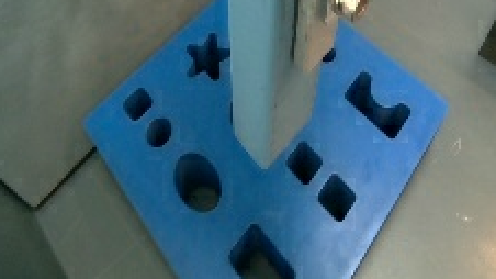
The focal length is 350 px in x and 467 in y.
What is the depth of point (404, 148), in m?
0.28
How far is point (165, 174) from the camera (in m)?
0.28
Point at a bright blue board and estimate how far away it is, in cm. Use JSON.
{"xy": [358, 152], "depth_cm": 27.9}
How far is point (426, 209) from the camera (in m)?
0.31
